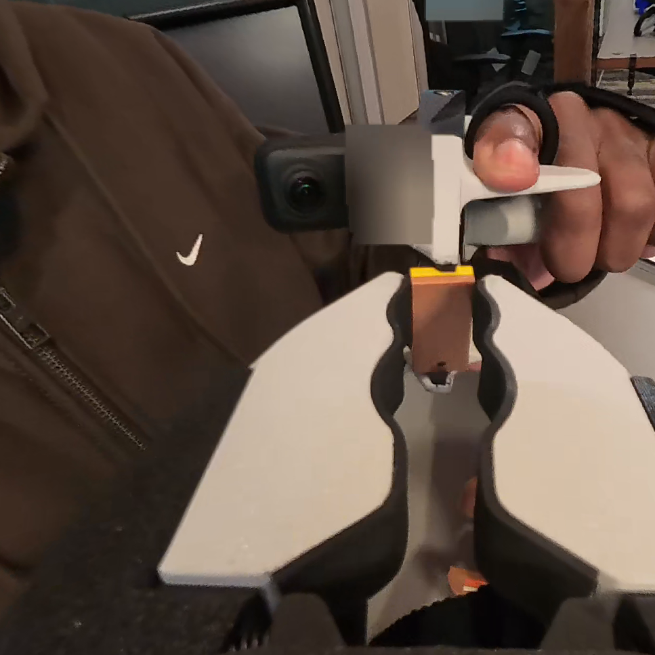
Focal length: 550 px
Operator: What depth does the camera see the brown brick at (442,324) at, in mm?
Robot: That's 139 mm.
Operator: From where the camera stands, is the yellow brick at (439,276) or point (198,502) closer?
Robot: Point (198,502) sits closer.
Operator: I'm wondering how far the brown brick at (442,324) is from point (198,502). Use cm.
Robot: My estimate is 8.1 cm.
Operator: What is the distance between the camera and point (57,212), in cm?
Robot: I'd estimate 30.3 cm.
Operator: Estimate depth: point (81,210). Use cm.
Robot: It's 30.9 cm away.
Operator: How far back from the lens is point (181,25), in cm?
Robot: It's 78.5 cm away.
